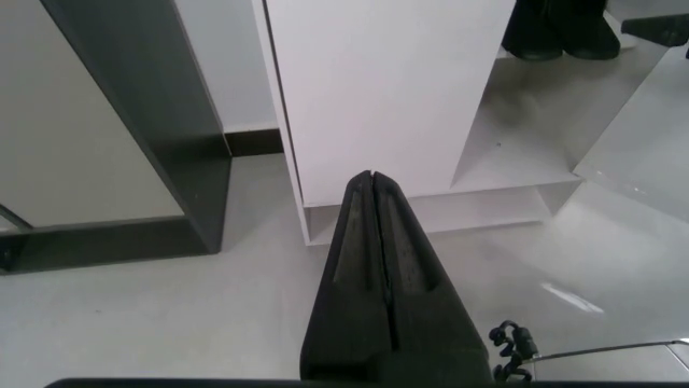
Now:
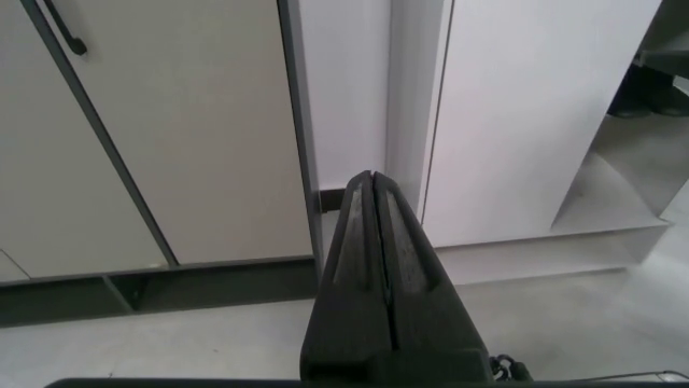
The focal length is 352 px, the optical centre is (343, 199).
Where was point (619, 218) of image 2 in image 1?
[531, 172]
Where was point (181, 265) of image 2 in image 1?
[36, 228]
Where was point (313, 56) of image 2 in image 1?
out of view
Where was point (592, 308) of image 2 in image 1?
[496, 264]
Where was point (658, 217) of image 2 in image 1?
[571, 171]
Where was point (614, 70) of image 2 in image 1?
[499, 0]
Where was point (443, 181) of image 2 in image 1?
[308, 137]
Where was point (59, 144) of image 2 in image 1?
out of view
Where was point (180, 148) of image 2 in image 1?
out of view
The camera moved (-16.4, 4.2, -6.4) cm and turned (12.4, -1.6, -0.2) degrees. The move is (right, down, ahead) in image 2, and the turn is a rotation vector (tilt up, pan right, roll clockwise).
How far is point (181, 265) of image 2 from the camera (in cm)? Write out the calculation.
In image 1: (36, 228)
Lens distortion: small
With the camera's turn undone = (36, 228) rotated by (-12.4, 1.6, 0.2) degrees = (40, 305)
Disparity in x = 40 - 181 = -141 px
Pixels from centre = 40 - 343 = -303 px
Depth = (focal length × move right - pixels from centre × move ahead) / disparity = (352 × (-16.4) - (-303) × (-6.4)) / (-141) = (-5772.8 - 1939.2) / (-141) = -7712 / (-141) = 54.7 cm
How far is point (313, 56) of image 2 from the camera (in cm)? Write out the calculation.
In image 1: out of view, so can't triangulate
Depth ≈ 59.8 cm
